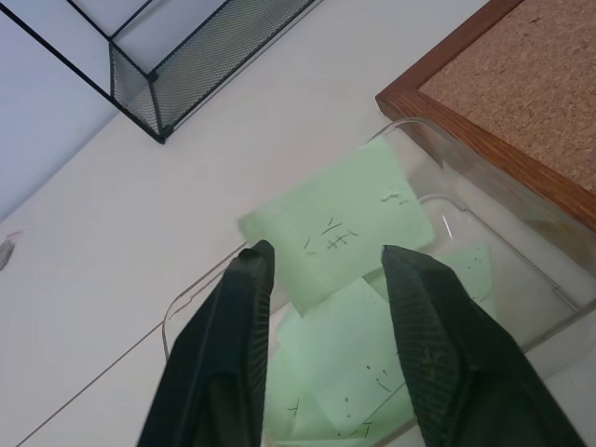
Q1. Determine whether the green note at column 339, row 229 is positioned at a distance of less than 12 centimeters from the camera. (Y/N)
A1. N

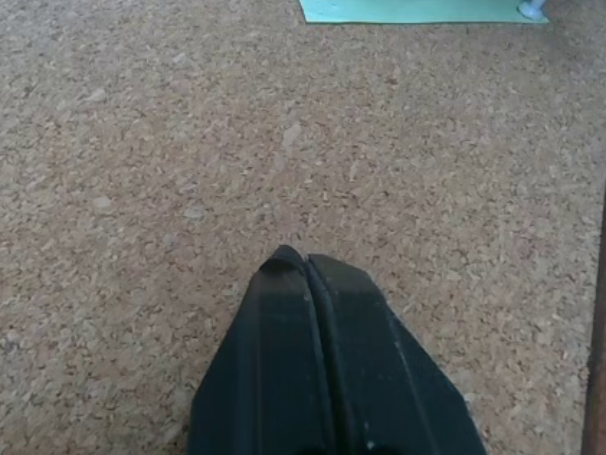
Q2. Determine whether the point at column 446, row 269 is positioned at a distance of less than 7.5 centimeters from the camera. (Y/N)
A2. N

